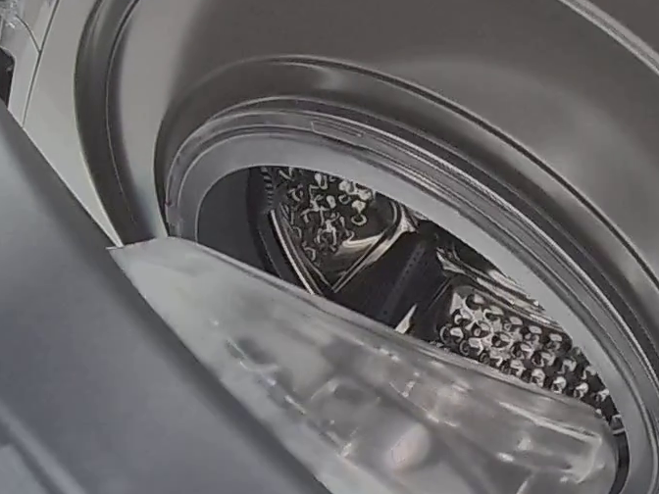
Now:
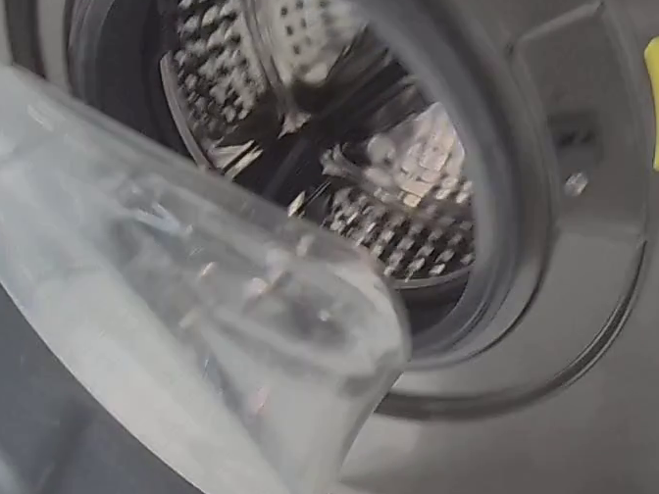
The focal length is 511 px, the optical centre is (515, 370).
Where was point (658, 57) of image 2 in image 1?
out of view
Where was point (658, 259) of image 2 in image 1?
out of view
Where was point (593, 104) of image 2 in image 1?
out of view
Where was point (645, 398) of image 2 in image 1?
out of view
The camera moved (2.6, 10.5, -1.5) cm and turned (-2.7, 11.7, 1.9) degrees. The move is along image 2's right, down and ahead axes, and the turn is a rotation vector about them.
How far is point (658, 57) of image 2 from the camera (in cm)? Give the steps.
In image 1: out of view, so can't triangulate
Depth by eye ≈ 15.9 cm
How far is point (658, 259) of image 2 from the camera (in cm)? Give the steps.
In image 1: out of view, so can't triangulate
Depth by eye ≈ 23.3 cm
